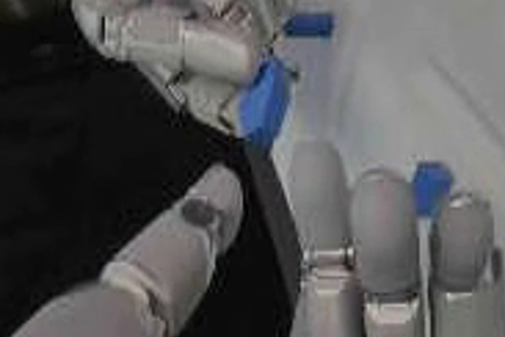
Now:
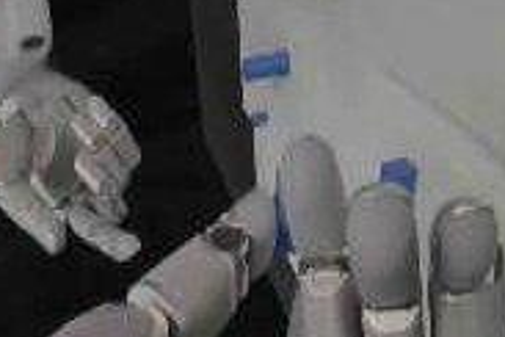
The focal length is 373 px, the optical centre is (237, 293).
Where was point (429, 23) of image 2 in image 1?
[494, 35]
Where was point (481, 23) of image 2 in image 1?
out of view
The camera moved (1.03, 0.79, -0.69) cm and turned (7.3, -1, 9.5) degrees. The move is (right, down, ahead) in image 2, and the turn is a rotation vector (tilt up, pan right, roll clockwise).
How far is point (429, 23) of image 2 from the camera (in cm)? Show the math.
In image 1: (494, 35)
Lens distortion: too large to triangulate
Depth ~ 13.2 cm
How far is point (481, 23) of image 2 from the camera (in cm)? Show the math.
In image 1: out of view, so can't triangulate
Depth ~ 10.6 cm
